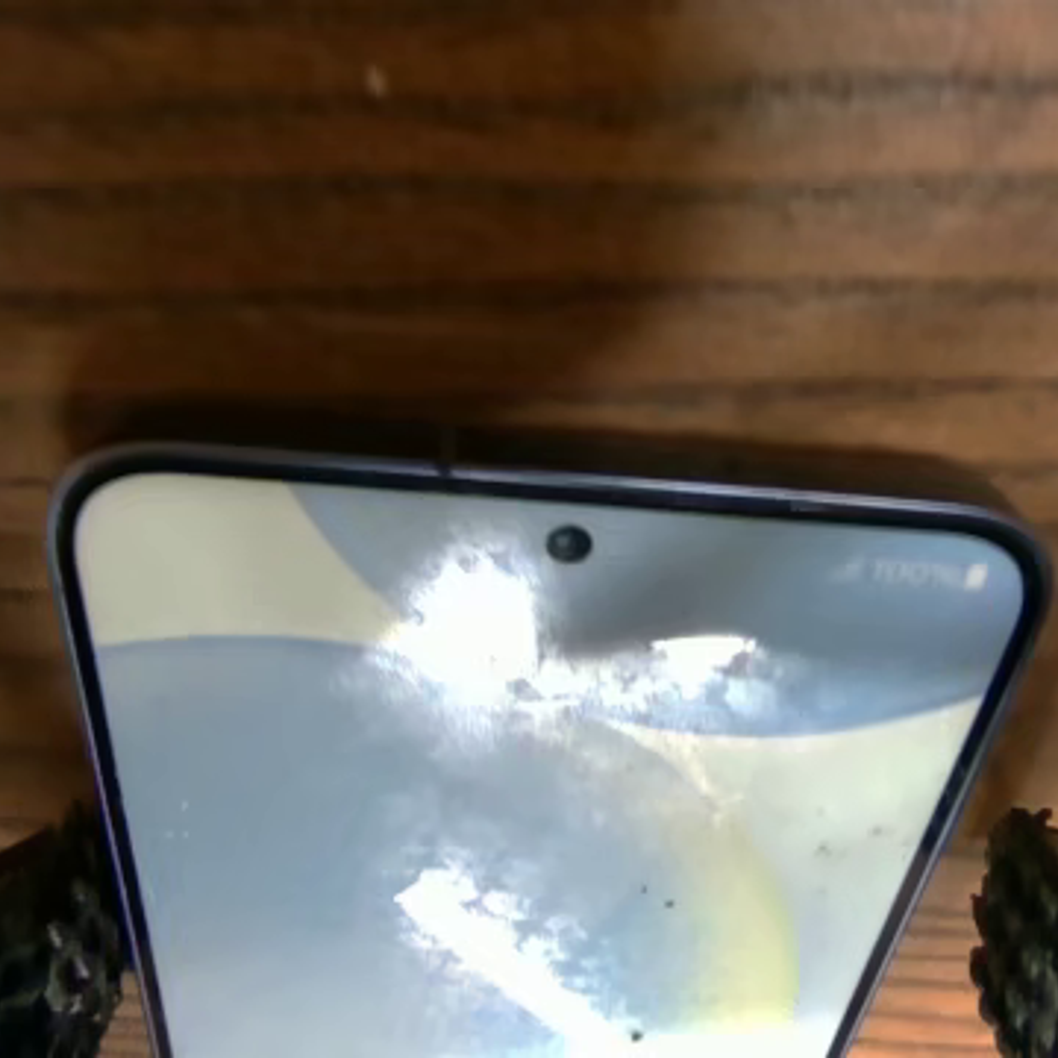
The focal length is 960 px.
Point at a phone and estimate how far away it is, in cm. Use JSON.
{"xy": [542, 724], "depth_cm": 8.2}
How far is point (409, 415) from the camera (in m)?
0.073
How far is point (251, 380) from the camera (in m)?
0.071
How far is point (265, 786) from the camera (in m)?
0.085
